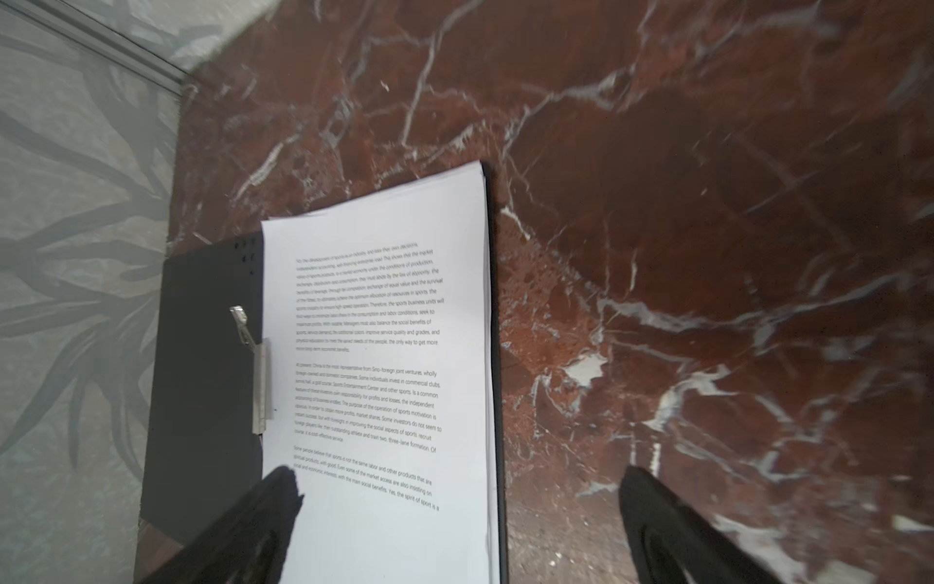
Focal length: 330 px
Robot, how far forward along the tool axis is the metal clip located at (260, 347) from your fingertips?
around 17.3 cm
For alignment with the metal clip located at (260, 347), what lateral step should the arm take?
left 16.4 cm
